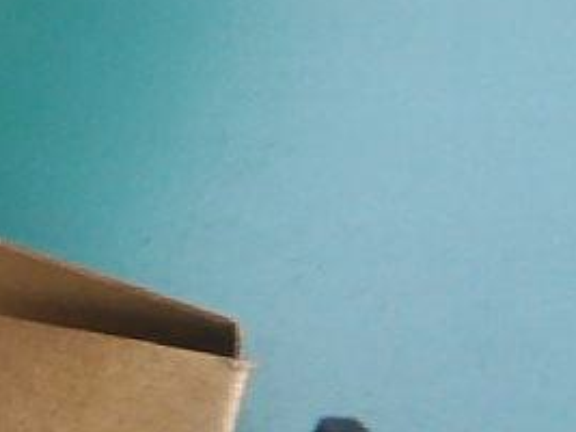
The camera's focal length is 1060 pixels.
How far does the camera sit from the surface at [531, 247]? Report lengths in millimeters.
Approximately 387 mm.
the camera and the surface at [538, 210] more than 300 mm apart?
yes
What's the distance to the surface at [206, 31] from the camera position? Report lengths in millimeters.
The camera is 398 mm from the surface at [206, 31].
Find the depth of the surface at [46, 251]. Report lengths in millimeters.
370 mm, roughly.
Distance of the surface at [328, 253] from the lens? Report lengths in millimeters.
380 mm.
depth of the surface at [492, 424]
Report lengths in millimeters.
I'd estimate 370 mm.
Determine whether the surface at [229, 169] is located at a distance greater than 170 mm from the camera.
yes
